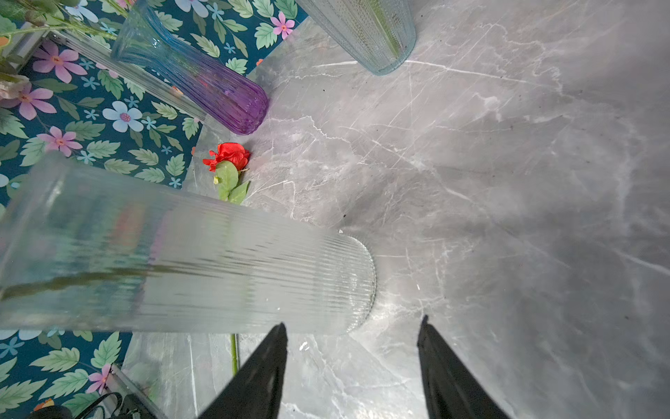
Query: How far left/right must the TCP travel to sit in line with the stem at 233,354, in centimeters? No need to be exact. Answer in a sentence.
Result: To line the gripper up with the stem at 233,354, it needs to move 15 centimeters left.
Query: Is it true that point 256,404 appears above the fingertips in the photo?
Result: No.
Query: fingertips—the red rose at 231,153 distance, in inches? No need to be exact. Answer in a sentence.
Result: The red rose at 231,153 sits 17 inches from the gripper's fingertips.
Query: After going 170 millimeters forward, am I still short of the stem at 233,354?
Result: No.
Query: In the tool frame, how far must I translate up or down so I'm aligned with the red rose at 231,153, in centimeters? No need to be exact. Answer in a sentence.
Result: The gripper's vertical error to the red rose at 231,153, expressed in its own frame, is 3 centimeters down.
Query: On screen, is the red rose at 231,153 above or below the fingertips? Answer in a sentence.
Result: The red rose at 231,153 appears above the fingertips in the photo.
